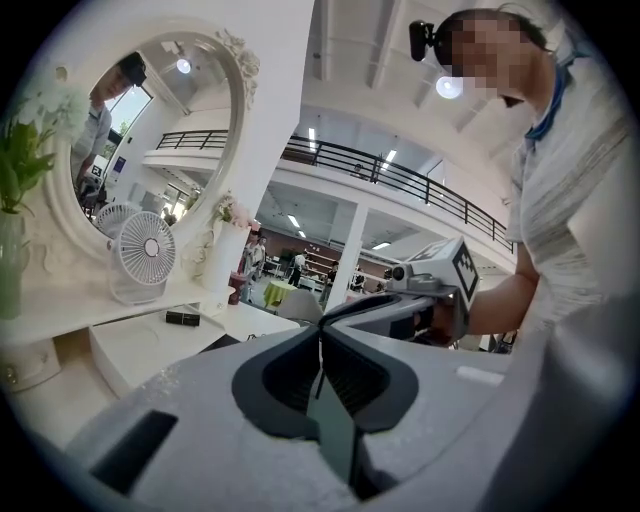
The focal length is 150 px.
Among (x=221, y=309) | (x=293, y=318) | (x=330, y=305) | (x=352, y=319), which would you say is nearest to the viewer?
(x=352, y=319)

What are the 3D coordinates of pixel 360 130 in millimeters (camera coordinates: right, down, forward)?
(1158, -3651, 3636)

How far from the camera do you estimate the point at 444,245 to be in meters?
0.15

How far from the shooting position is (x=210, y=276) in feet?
1.46

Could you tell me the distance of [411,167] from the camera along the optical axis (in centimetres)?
390.5

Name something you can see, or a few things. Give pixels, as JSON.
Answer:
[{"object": "black lipstick", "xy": [184, 318]}]

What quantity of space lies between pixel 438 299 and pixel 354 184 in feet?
9.89

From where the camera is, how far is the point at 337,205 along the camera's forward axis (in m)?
3.37

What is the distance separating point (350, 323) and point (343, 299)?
2.65m

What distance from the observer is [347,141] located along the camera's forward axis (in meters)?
3.78

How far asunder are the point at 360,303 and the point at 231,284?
0.61 m

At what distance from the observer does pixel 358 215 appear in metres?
2.72

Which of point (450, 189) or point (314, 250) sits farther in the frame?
point (314, 250)

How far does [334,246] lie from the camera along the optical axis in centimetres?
519.7

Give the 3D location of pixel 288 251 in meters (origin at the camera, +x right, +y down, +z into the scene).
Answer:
(-1.160, -0.100, 5.292)

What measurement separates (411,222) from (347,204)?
4.488 feet

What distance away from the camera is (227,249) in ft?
1.54

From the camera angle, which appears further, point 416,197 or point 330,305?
point 416,197
